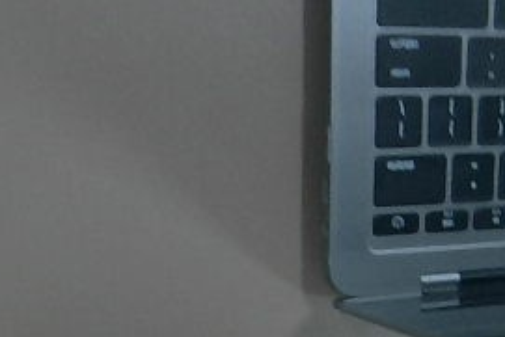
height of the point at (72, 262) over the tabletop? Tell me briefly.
It's 0.0cm up.
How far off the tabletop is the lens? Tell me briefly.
It's 24.2cm up.
